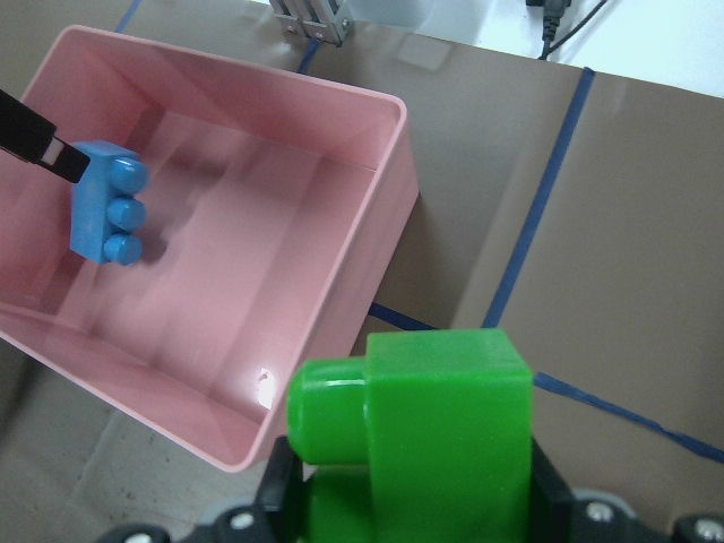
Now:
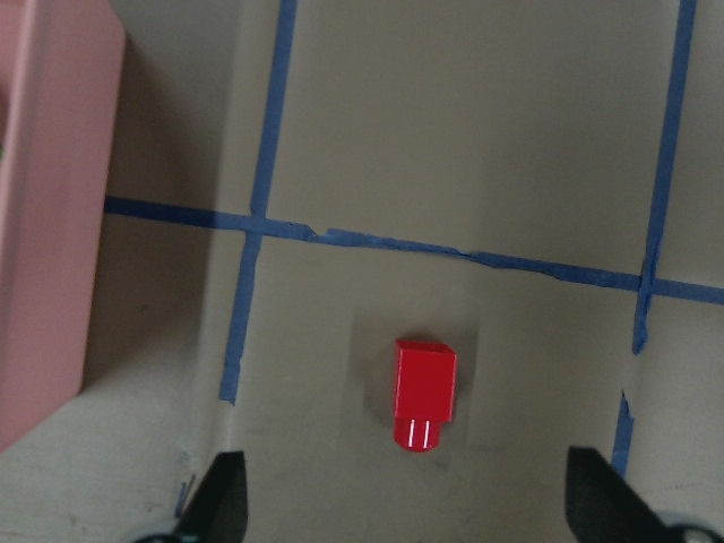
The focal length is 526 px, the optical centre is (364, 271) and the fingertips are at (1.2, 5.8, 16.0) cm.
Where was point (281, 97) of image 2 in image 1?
[522, 258]
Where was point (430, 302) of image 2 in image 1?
[623, 468]
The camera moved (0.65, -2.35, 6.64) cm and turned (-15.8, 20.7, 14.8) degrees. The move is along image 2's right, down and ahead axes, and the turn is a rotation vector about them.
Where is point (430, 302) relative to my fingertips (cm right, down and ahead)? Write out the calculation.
In image 1: (623, 468)
Lens distortion: small
With the camera's turn undone = (623, 468) rotated by (15.8, -20.7, -14.8) degrees = (427, 264)
Shift in y = 264 - 302 = -38 px
Pixels from centre = 264 - 271 = -7 px
Depth = (focal length * move down - pixels from centre * move ahead) / shift = (526 * (-2.35) - (-7) * 6.64) / (-38) = (-1236.1 - (-46.48)) / (-38) = -1189.62 / (-38) = 31.3 cm
Right of the camera = (x - centre x) * depth / focal length = (430 - 364) * 31.3 / 526 = 3.9 cm
Down from the camera = (y - centre y) * depth / focal length = (302 - 271) * 31.3 / 526 = 1.8 cm
Offset = (right, down, depth) - fingertips = (3.9, 1.8, 31.3) - (1.2, 5.8, 16.0) = (2.7, -4.0, 15.3) cm
Would the fingertips close on that exact spot? no
